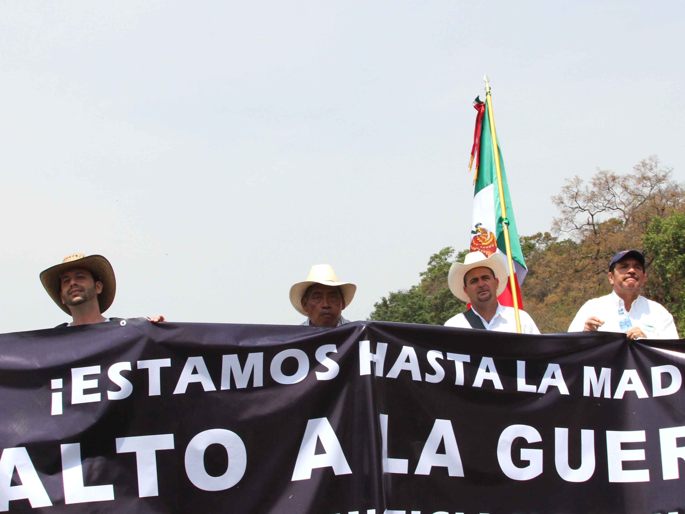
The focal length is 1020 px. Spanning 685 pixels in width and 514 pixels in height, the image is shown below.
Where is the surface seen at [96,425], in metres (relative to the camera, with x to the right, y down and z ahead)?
(-1.26, 0.86, 5.27)

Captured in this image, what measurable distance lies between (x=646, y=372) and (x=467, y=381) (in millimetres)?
1139

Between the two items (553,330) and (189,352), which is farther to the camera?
(553,330)

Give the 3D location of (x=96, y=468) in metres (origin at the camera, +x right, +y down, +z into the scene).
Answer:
(-1.24, 1.07, 5.20)

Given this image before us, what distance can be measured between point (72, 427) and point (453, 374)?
2063 millimetres

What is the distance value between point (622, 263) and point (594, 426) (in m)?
1.61

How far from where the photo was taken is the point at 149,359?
541 centimetres

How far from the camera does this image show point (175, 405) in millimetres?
5347

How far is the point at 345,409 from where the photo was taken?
17.8 ft

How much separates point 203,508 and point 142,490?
0.32m

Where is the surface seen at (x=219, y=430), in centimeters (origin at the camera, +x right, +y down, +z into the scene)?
(-64, 90, 533)

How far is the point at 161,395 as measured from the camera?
5357 millimetres

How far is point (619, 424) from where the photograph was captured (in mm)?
5815

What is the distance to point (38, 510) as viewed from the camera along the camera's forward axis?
5137mm

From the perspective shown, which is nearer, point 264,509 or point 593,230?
point 264,509

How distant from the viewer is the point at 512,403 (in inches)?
225

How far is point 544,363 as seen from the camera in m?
5.86

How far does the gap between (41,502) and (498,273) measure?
347 centimetres

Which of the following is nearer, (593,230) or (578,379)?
(578,379)

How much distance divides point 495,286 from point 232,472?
243 cm

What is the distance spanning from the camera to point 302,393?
543 cm
